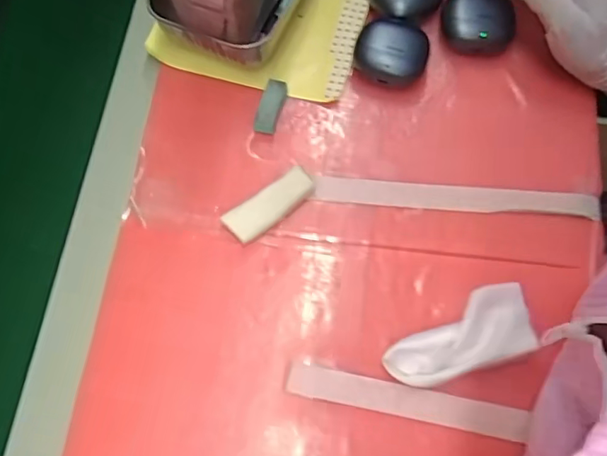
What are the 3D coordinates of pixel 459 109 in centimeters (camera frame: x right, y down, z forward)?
(12.1, -9.2, 41.5)

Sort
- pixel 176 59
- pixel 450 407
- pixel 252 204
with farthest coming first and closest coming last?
pixel 176 59, pixel 252 204, pixel 450 407

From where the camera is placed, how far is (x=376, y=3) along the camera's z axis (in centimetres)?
42.6

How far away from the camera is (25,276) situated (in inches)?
17.47

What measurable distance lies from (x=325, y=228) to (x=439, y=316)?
0.328ft

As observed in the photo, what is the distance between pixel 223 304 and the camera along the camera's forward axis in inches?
14.53

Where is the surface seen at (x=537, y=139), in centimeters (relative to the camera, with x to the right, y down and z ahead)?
(17.8, -6.8, 40.6)

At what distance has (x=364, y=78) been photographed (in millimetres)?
412

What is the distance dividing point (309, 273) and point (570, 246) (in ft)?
0.610

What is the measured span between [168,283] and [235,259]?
0.162 feet

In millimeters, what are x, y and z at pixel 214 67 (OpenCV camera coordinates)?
(-71, -127, 422)

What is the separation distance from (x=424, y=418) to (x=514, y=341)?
7.6 centimetres

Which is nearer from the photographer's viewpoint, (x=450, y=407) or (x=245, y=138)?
(x=450, y=407)

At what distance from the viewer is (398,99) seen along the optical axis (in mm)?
417

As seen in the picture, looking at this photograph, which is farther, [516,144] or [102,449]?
[516,144]

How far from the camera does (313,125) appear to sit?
1.349 ft

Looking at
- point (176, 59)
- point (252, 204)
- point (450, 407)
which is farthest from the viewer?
point (176, 59)

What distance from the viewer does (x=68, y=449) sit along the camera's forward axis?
35.1 centimetres

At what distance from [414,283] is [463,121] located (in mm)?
136

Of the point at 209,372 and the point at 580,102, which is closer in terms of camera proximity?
the point at 209,372

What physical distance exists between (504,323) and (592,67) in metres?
0.199

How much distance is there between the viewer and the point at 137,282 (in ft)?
1.227

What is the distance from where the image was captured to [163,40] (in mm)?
418
